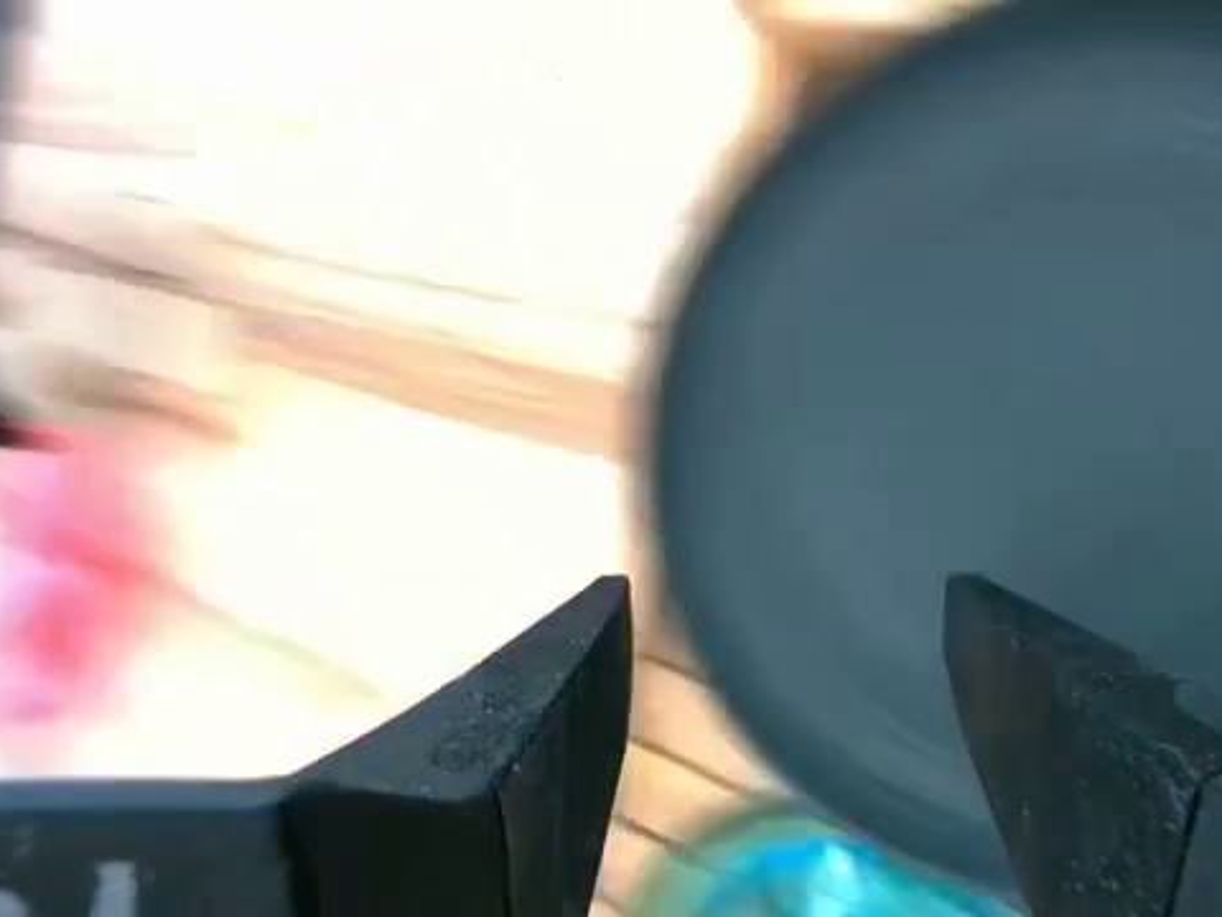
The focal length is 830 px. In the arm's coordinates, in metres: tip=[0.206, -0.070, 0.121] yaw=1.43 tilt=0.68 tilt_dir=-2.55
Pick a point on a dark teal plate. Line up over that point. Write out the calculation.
Dark teal plate: pixel (1108, 383)
Going straight down, the gripper lands at: (987, 587)
Gap right in the picture: about 0.034 m
Gap up in the picture: about 0.046 m
Picture right, in the arm's axes = (cos(yaw), sin(yaw)) = (cos(1.43), sin(1.43)) = (0.140, 0.990)
Picture up, in the arm's axes = (-sin(yaw), cos(yaw)) = (-0.990, 0.140)
Move = gap right * picture right + gap up * picture up = 0.034 * (0.140, 0.990) + 0.046 * (-0.990, 0.140) = (-0.041, 0.040) m
New position = tip + move = (0.206, -0.070) + (-0.041, 0.040) = (0.165, -0.030) m
Length of the move = sqrt((-0.041)^2 + 0.040^2) = 0.057 m
Lined up before the move (within 0.02 m)? 0.057 >= 0.02, so no
